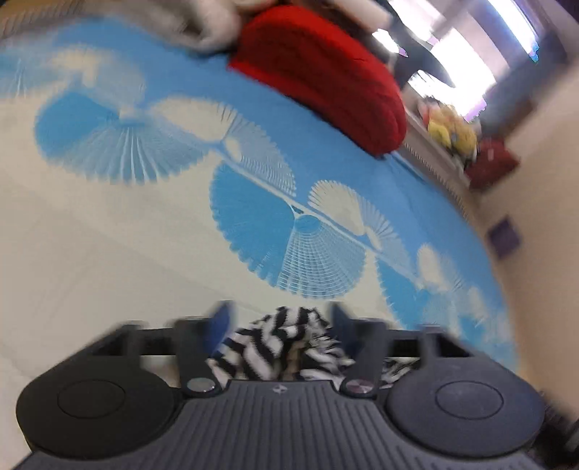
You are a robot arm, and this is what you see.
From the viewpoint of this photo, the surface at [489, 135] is 1.446m away.
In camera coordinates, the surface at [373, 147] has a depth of 0.773m.
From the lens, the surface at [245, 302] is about 0.268m away.
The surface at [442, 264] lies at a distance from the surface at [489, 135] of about 1.598m.
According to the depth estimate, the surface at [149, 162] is 0.291m from the camera.
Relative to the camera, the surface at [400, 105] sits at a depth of 0.667m.
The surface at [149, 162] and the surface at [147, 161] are 0.004m apart.
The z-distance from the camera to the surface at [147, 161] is 0.289m.
